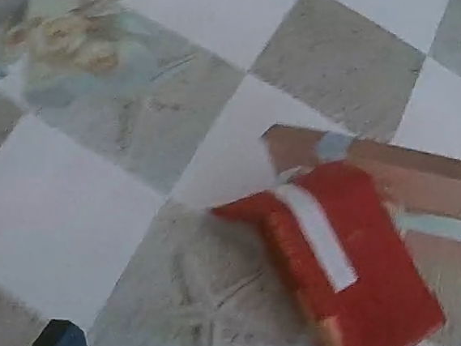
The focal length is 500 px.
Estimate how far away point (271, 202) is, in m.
0.162
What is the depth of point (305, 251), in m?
0.156
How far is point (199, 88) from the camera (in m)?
0.192
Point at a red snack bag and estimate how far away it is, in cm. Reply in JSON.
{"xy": [340, 255], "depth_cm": 15.8}
